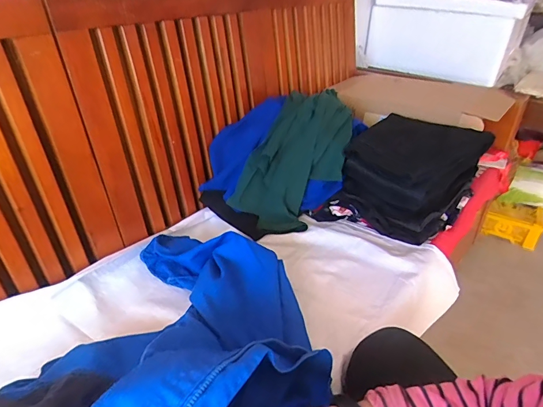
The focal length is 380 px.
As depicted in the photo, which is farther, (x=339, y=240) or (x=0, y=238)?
(x=339, y=240)

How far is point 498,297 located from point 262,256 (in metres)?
0.878

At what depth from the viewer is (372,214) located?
84.5cm

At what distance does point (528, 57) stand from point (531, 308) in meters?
0.924

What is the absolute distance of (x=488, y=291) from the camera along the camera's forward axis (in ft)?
3.760

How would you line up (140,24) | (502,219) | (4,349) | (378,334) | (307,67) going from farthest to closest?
(502,219)
(307,67)
(140,24)
(4,349)
(378,334)

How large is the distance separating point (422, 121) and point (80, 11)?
789mm

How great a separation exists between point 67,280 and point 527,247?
1403 mm

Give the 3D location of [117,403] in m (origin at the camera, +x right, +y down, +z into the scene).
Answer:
(-0.133, 0.172, 0.328)

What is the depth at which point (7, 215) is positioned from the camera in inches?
23.36

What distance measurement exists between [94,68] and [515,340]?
120.9cm

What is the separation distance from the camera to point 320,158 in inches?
32.82

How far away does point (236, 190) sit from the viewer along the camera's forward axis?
0.826 meters

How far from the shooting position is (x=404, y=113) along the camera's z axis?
991 millimetres

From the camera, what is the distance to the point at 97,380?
0.456m

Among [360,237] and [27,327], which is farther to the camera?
[360,237]

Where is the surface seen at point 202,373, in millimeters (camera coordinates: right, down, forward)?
(-64, 158, 352)

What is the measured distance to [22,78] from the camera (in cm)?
56.8

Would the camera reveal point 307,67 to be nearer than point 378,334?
No

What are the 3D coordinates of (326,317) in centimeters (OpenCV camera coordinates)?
(8.9, 18.5, 61.7)

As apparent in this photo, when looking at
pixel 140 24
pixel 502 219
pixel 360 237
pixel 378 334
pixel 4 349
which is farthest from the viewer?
pixel 502 219

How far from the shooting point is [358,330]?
1.910 ft

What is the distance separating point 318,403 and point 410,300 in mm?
279
